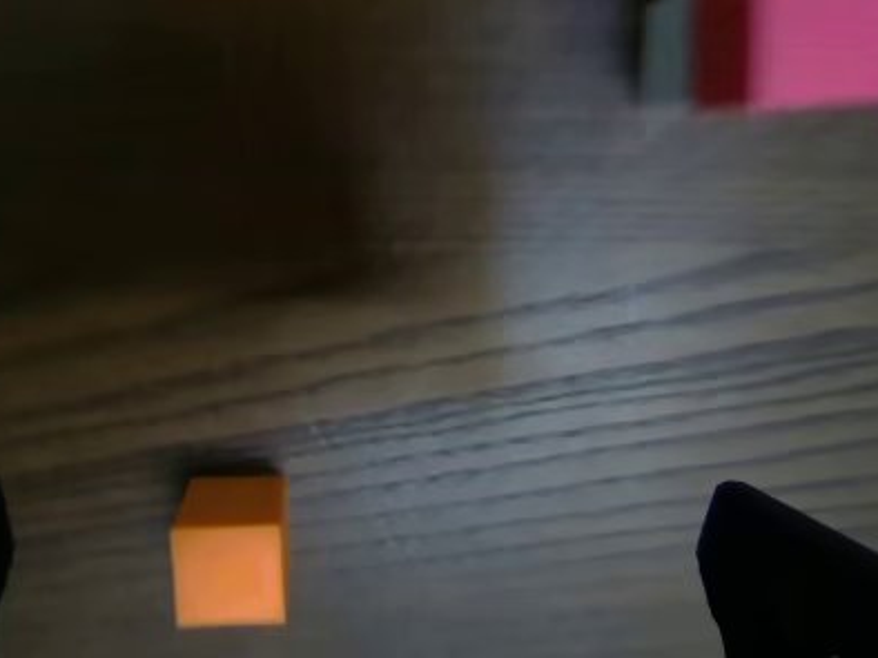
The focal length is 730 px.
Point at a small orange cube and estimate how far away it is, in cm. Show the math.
Location: (230, 547)
Endpoints: (170, 549), (286, 546)
Apparent size = √((286 − 170)² + (549 − 546)²) = 116 px
Real size ≈ 2.7 cm
Depth = focal length × real size ÷ apparent size = 730 × 2.7 ÷ 116 = 17.0 cm
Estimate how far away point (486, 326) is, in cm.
18.6
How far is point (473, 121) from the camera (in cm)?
17.8
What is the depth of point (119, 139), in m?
0.176
